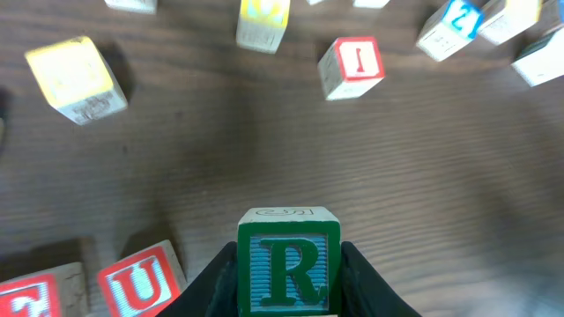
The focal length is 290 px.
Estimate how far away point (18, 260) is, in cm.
14.7
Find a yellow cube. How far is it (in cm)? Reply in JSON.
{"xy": [74, 79], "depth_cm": 14.0}
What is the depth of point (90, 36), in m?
0.175
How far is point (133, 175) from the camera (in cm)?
16.8
